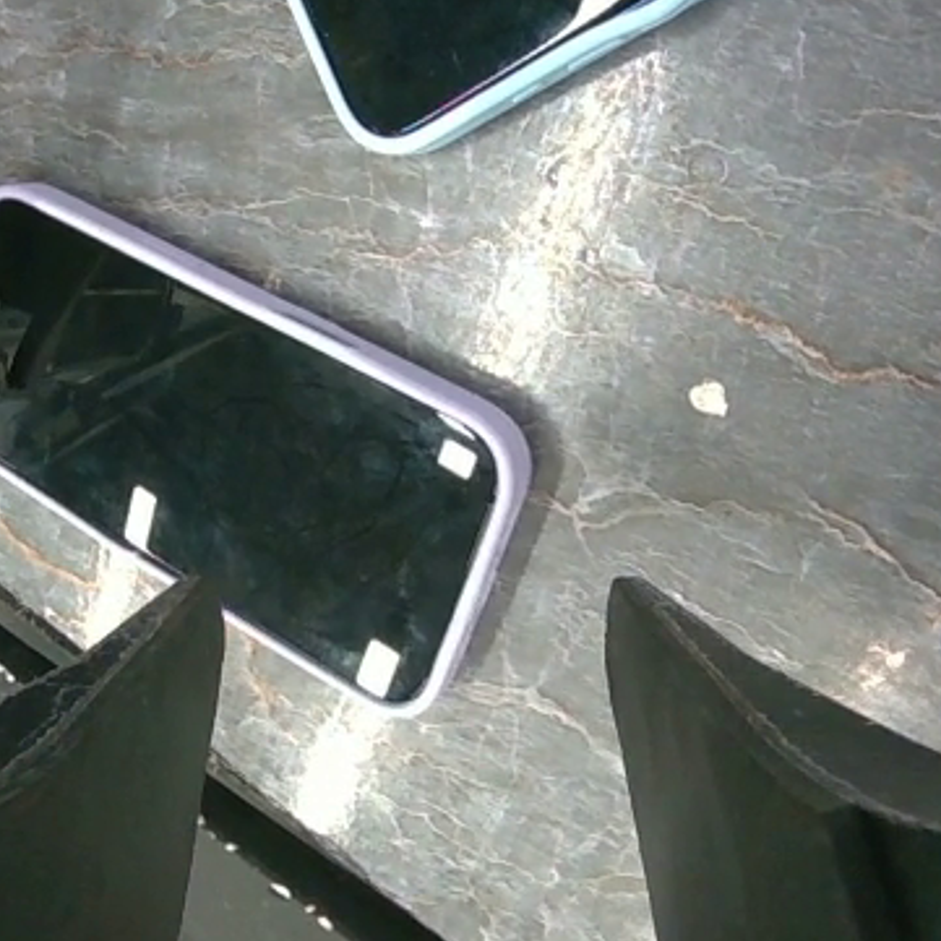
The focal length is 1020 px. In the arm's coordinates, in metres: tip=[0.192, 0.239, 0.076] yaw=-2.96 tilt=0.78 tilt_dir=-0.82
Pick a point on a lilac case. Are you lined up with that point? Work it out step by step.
Lilac case: at (475, 415)
Going straight down, the gripper lands at: (568, 495)
Gap right in the image: about -0.016 m
Gap up in the image: about 0.017 m
Image right, in the arm's axes = (cos(yaw), sin(yaw)) = (cos(-2.96), sin(-2.96)) = (-0.984, -0.181)
Image up, in the arm's axes = (-sin(yaw), cos(yaw)) = (0.181, -0.984)
Move = gap right * image right + gap up * image up = -0.016 * (-0.984, -0.181) + 0.017 * (0.181, -0.984) = (0.019, -0.014) m
Target = tip + move = (0.192, 0.239) + (0.019, -0.014) = (0.211, 0.225) m
Distance to move = sqrt(0.019^2 + (-0.014)^2) = 0.024 m
Lined up (within 0.02 m)? 0.024 >= 0.02, so no
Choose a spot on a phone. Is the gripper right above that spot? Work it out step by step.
Phone: at (228, 436)
Going straight down, the gripper lands at: (568, 495)
Gap right in the image: about -0.077 m
Gap up in the image: about 0.007 m
Image right, in the arm's axes = (cos(yaw), sin(yaw)) = (cos(-2.96), sin(-2.96)) = (-0.984, -0.181)
Image up, in the arm's axes = (-sin(yaw), cos(yaw)) = (0.181, -0.984)
Move = gap right * image right + gap up * image up = -0.077 * (-0.984, -0.181) + 0.007 * (0.181, -0.984) = (0.077, 0.007) m
Target = tip + move = (0.192, 0.239) + (0.077, 0.007) = (0.269, 0.246) m
Distance to move = sqrt(0.077^2 + 0.007^2) = 0.077 m
Lined up (within 0.02 m)? 0.077 >= 0.02, so no
